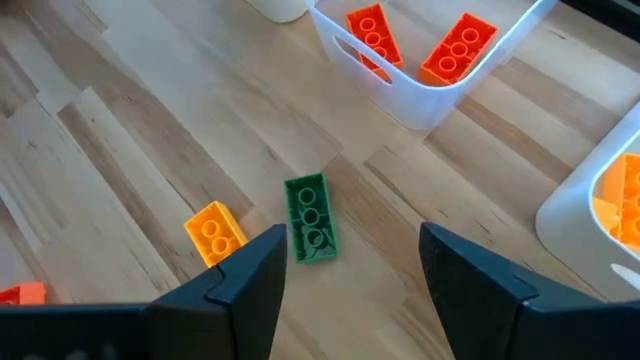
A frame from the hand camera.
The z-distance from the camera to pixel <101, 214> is 29.4 cm.
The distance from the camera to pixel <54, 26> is 37.2 cm.
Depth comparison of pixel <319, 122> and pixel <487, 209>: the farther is pixel <319, 122>.
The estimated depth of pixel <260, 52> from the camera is 32.1 cm.
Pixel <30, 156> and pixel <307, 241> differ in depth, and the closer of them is pixel <307, 241>.
